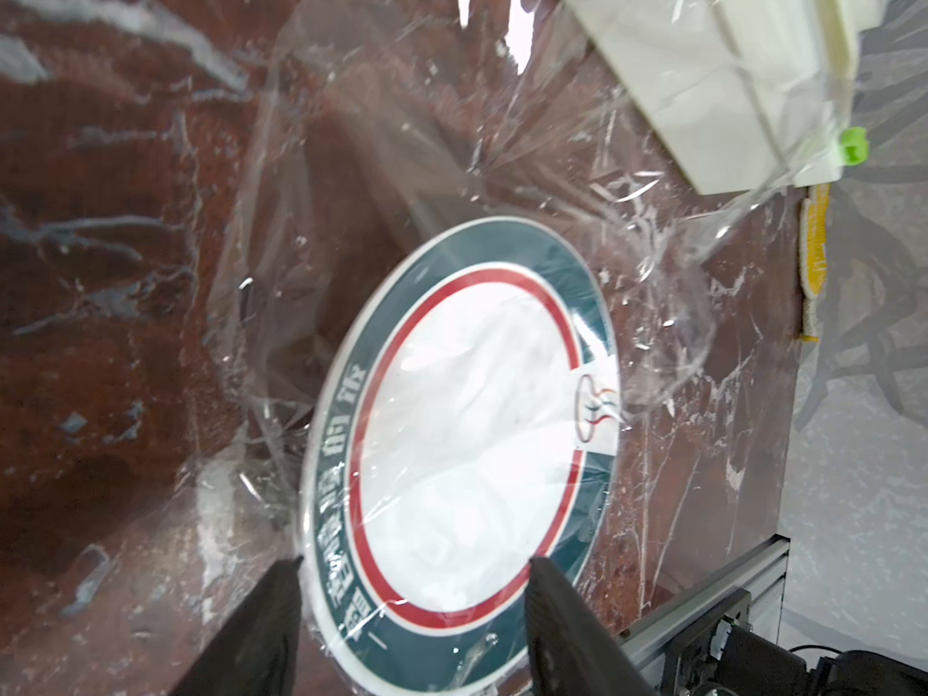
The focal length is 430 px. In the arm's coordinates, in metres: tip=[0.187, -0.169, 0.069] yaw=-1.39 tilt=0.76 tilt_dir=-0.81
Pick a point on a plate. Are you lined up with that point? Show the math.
Plate: pixel (464, 463)
Where the gripper would land if lowered straight down: (323, 510)
Offset right in the picture ≈ 0.067 m
Offset up in the picture ≈ -0.004 m
Picture right, in the arm's axes = (cos(yaw), sin(yaw)) = (cos(-1.39), sin(-1.39)) = (0.180, -0.984)
Picture up, in the arm's axes = (-sin(yaw), cos(yaw)) = (0.984, 0.180)
Move = offset right * picture right + offset up * picture up = 0.067 * (0.180, -0.984) + (-0.004) * (0.984, 0.180) = (0.008, -0.067) m
Goal = tip + move = (0.187, -0.169) + (0.008, -0.067) = (0.195, -0.236) m
Distance to move = sqrt(0.008^2 + (-0.067)^2) = 0.067 m
Lined up (within 0.02 m)? 0.067 >= 0.02, so no
